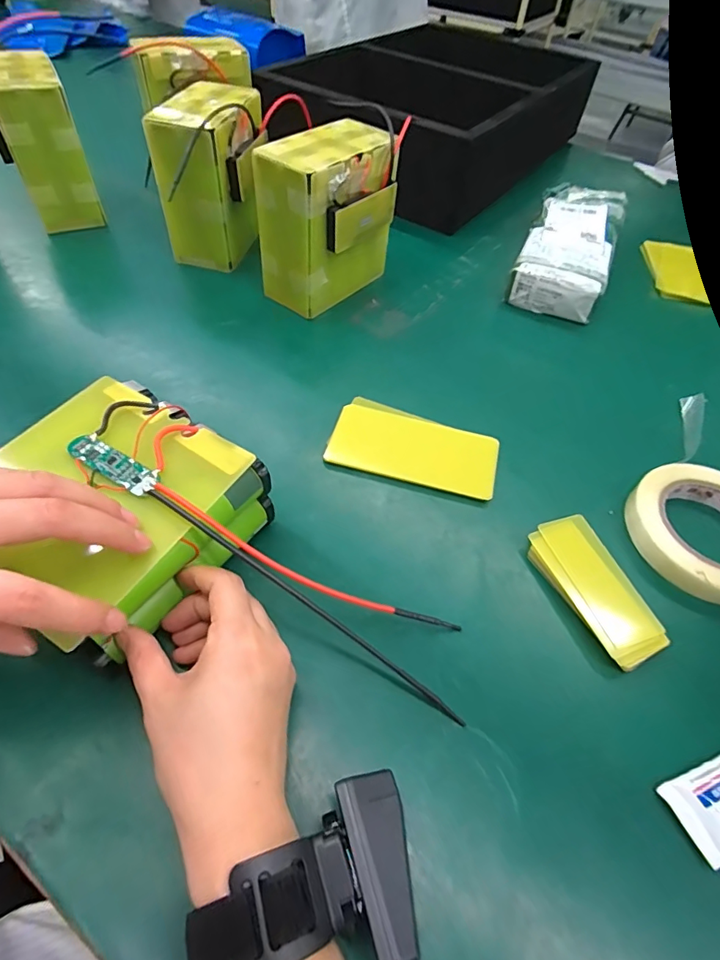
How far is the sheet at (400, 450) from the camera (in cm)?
42.2
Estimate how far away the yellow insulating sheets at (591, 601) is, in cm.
34.0
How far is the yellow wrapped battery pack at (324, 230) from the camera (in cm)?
51.3
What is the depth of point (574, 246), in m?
0.60
